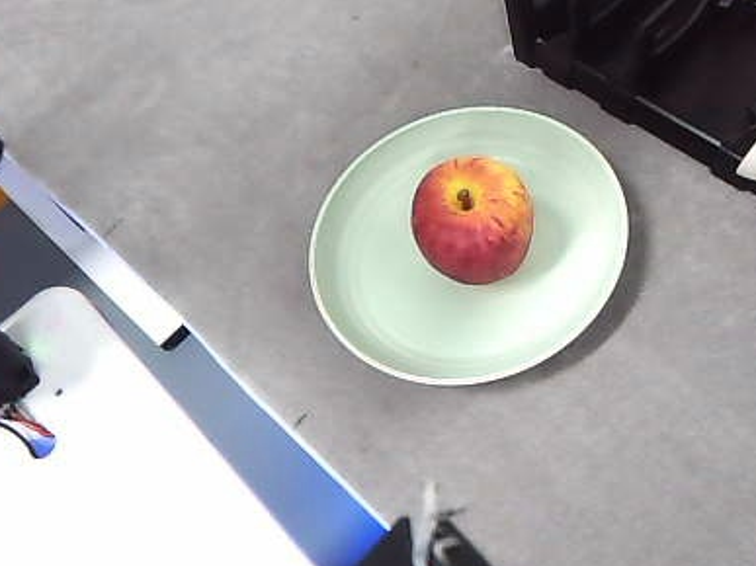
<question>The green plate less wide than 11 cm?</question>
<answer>no</answer>
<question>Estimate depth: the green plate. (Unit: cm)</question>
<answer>The z-distance from the camera to the green plate is 55 cm.</answer>
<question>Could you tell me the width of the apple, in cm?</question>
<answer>The span of the apple from edge to edge is 7 cm.</answer>
